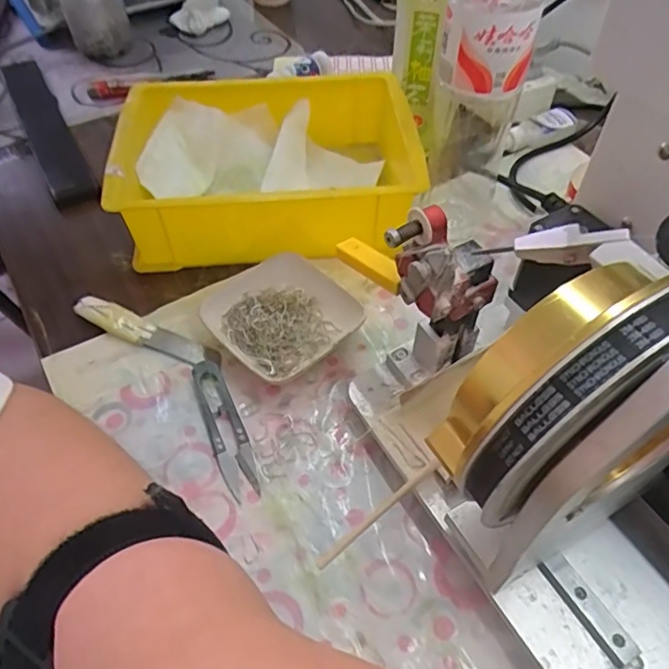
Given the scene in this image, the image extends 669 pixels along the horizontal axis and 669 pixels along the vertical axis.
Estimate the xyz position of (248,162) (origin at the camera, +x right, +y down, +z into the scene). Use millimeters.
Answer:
(-79, -157, 518)

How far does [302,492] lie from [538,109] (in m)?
0.47

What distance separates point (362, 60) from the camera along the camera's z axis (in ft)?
2.23

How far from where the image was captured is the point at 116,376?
40.4 centimetres

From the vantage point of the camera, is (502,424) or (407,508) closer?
(502,424)

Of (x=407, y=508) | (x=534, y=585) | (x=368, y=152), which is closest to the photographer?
(x=534, y=585)

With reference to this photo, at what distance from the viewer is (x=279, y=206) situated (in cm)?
42.4

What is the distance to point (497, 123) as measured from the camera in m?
0.42

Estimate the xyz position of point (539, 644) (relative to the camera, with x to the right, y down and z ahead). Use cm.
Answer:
(10.1, 15.3, 28.0)

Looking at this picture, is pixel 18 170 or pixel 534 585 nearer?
pixel 534 585

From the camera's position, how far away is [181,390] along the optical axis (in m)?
0.39

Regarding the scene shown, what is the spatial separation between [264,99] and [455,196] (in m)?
0.20

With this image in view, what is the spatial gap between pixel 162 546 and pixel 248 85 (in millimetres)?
434

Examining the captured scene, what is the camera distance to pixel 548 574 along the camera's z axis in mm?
296

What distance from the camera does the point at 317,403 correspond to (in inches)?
15.24

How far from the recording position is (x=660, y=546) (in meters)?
0.31

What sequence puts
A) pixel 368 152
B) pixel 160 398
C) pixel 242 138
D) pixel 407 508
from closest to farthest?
1. pixel 407 508
2. pixel 160 398
3. pixel 242 138
4. pixel 368 152

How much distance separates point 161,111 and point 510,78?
0.29 m

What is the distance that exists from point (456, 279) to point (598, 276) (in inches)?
3.64

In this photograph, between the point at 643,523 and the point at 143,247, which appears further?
the point at 143,247

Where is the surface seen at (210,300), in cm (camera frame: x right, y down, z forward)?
(-9.4, -2.5, 43.1)

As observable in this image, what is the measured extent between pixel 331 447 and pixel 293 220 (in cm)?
18.0

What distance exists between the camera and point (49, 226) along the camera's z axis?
502 millimetres
